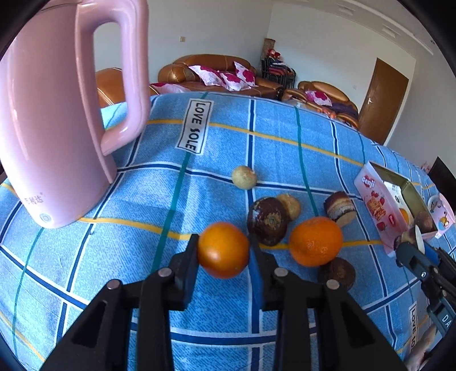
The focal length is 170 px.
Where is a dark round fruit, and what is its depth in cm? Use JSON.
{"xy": [267, 225], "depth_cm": 13.7}
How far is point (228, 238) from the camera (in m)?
0.103
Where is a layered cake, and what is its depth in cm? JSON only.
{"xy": [340, 209], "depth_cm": 15.5}
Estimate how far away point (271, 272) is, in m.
0.082
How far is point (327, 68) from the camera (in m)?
2.566
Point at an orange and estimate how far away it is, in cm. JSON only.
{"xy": [223, 250], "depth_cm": 9.9}
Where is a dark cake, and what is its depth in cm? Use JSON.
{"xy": [337, 272], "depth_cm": 10.7}
